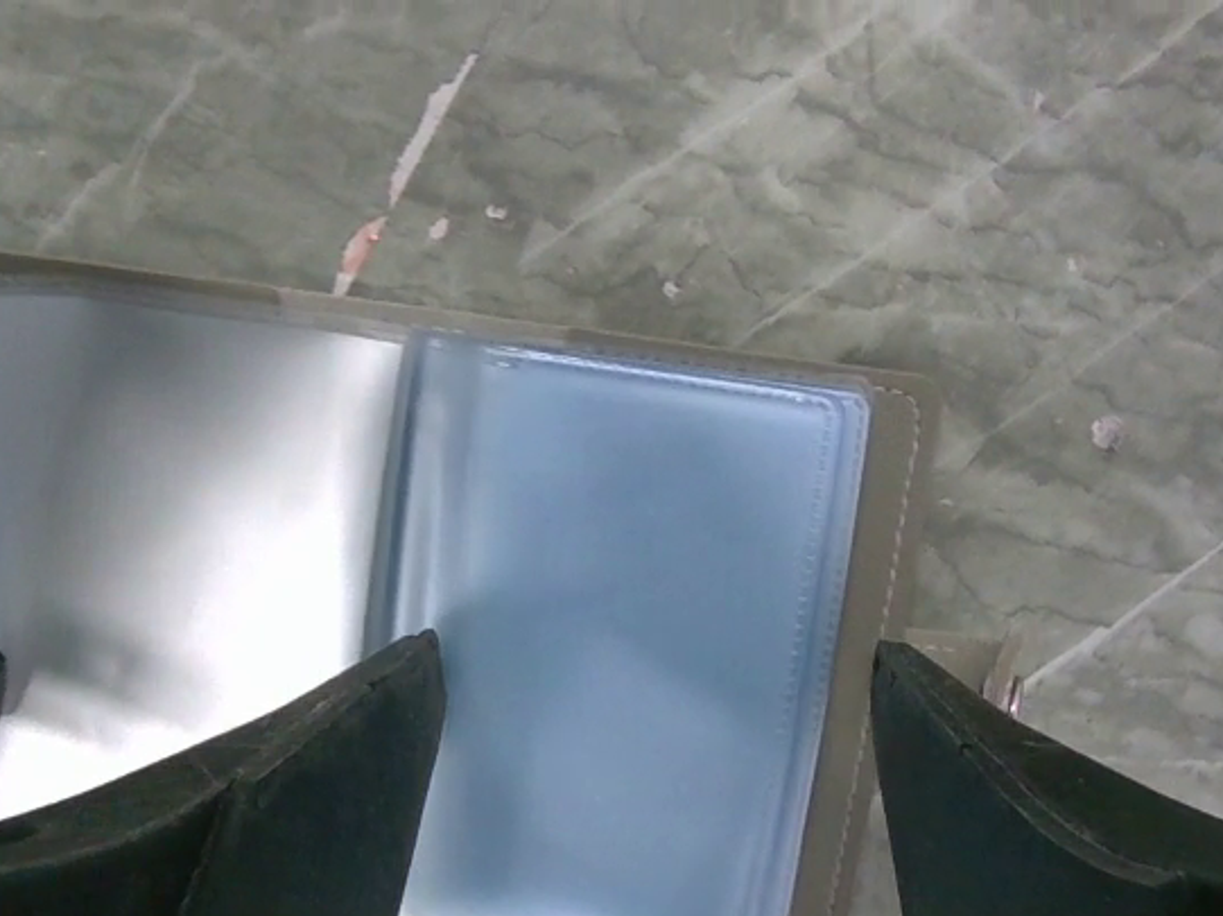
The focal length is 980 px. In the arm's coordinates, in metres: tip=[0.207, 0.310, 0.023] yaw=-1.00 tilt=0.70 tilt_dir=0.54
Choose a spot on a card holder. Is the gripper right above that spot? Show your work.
Card holder: at (274, 329)
Going straight down, the gripper lands at: (651, 653)
Error right in the picture ≈ -0.055 m
Error up in the picture ≈ 0.050 m
Picture right, in the arm's axes = (cos(yaw), sin(yaw)) = (cos(-1.00), sin(-1.00)) = (0.540, -0.841)
Picture up, in the arm's axes = (-sin(yaw), cos(yaw)) = (0.841, 0.540)
Move = error right · picture right + error up · picture up = -0.055 · (0.540, -0.841) + 0.050 · (0.841, 0.540) = (0.012, 0.073) m
Goal = tip + move = (0.207, 0.310) + (0.012, 0.073) = (0.219, 0.383) m
Distance to move = √(0.012² + 0.073²) = 0.074 m
Lined up (within 0.02 m)? 0.074 ≥ 0.02, so no
